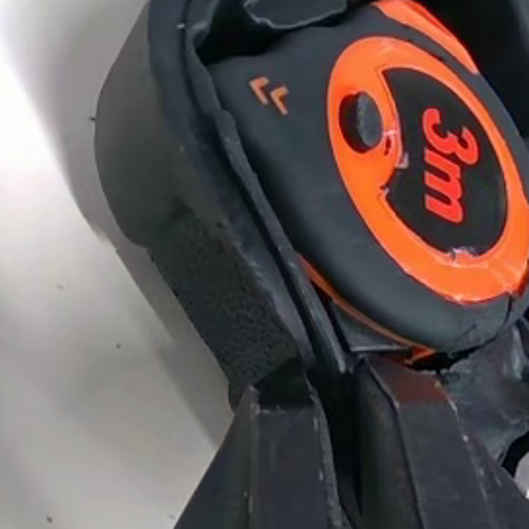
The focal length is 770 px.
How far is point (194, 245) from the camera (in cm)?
10.3
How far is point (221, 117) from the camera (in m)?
0.10
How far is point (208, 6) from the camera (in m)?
0.10
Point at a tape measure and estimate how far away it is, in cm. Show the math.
Location: (390, 159)
Opposite edges: (323, 27), (482, 344)
Size in the image = √((482 − 323)² + (344 − 27)²) = 355 px
Actual size ≈ 5.3 cm
Distance from the camera = focal length × actual size / size in the image = 770 × 5.3 / 355 = 11.5 cm
